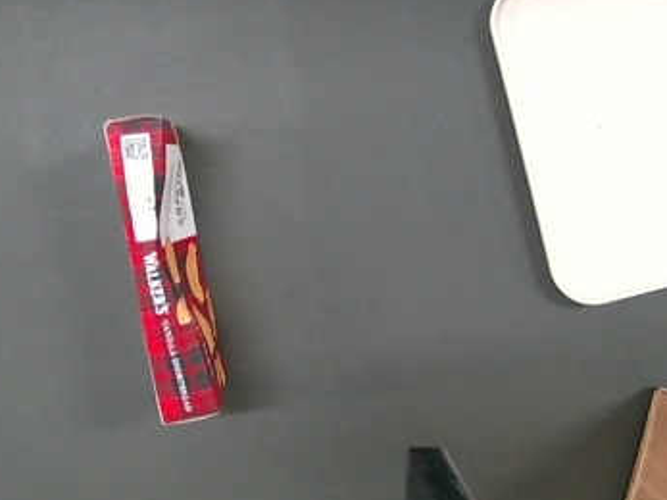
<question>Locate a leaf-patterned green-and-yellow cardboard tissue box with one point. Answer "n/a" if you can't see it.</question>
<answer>n/a</answer>
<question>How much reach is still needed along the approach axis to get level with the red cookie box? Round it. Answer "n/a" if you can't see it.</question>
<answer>Something like 13 inches.</answer>
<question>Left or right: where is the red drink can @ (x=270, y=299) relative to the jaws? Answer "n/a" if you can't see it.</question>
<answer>n/a</answer>
